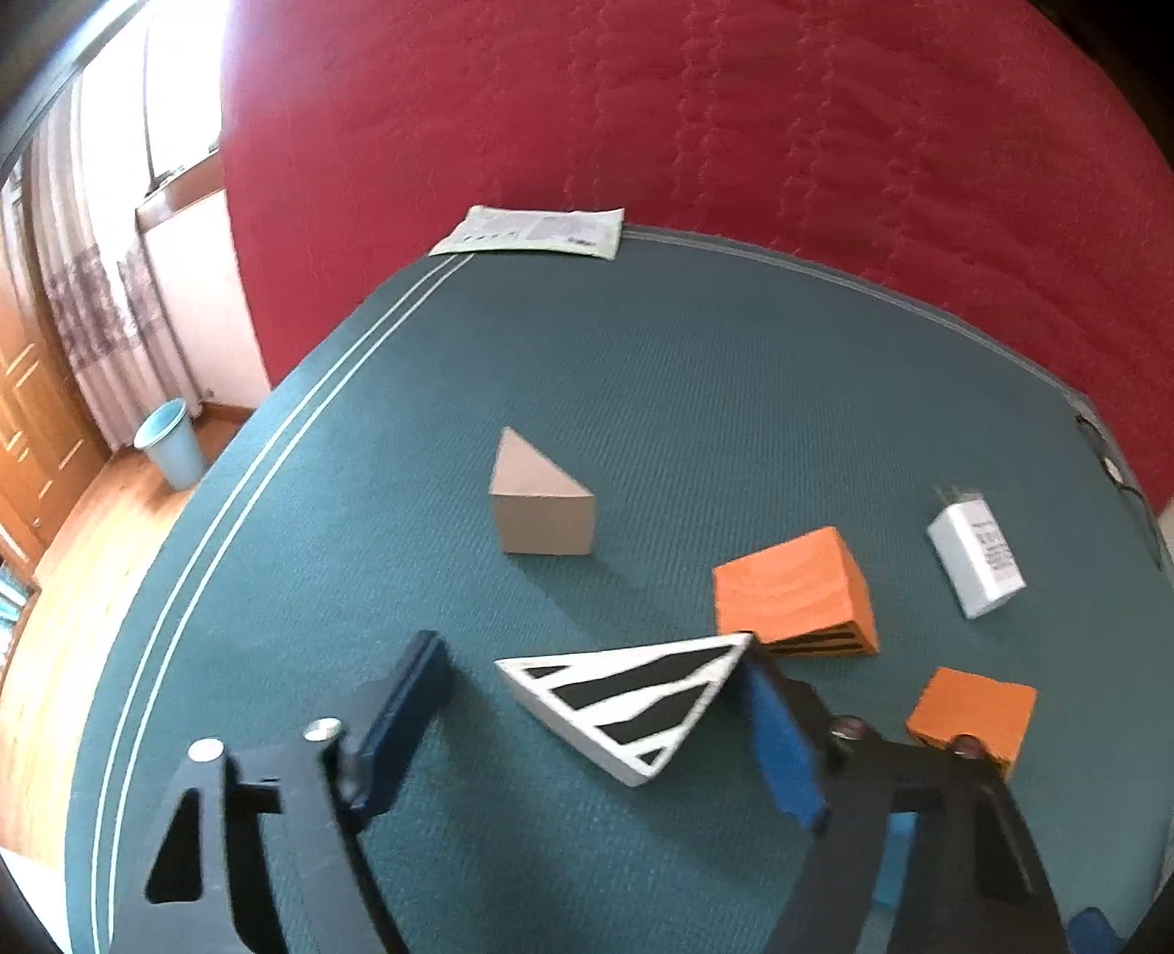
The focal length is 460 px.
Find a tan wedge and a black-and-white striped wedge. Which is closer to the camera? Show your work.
Tan wedge: at (540, 507), depth ≈ 12.4 cm
Black-and-white striped wedge: at (632, 698), depth ≈ 9.2 cm
Compare the depths: 9.2 < 12.4
Closer: black-and-white striped wedge
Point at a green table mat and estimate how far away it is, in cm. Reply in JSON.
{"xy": [661, 382], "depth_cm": 20.1}
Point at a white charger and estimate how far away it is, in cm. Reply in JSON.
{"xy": [976, 558], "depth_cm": 12.0}
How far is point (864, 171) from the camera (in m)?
0.265
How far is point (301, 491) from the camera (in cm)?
15.5
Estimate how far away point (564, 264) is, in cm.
28.7
